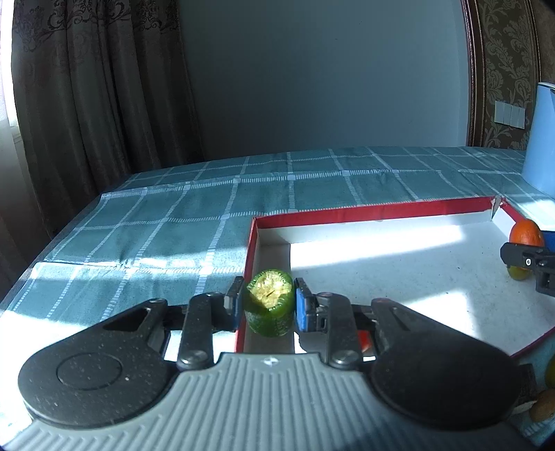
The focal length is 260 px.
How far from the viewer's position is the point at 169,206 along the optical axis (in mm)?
391

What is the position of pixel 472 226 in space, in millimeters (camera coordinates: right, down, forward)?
(255, 9, 252)

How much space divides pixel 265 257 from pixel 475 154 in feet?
2.004

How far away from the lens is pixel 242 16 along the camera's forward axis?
0.873m

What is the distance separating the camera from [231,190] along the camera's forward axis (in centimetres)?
41.3

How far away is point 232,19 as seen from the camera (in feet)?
2.912

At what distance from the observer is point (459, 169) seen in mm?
403

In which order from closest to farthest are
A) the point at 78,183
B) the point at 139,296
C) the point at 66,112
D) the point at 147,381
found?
the point at 147,381
the point at 139,296
the point at 66,112
the point at 78,183

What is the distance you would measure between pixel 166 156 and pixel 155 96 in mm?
279

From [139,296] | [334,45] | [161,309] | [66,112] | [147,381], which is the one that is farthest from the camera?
[334,45]

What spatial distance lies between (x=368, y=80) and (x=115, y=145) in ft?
3.240

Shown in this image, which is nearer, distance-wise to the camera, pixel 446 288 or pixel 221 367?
pixel 221 367

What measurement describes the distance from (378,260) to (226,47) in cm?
114.1

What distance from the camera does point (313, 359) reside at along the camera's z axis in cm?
6.0

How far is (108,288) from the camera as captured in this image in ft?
0.776

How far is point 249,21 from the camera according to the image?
880mm

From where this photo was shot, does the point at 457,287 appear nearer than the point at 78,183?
Yes

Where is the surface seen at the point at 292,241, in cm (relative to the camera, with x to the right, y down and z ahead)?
(2.4, 2.3, 27.4)

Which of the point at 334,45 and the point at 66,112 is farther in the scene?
the point at 334,45

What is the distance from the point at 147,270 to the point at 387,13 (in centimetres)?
115.8

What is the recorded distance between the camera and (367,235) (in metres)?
0.264

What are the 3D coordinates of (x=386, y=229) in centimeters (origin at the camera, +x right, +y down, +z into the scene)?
(12.7, 1.1, 26.2)

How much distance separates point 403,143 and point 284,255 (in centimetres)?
98.2
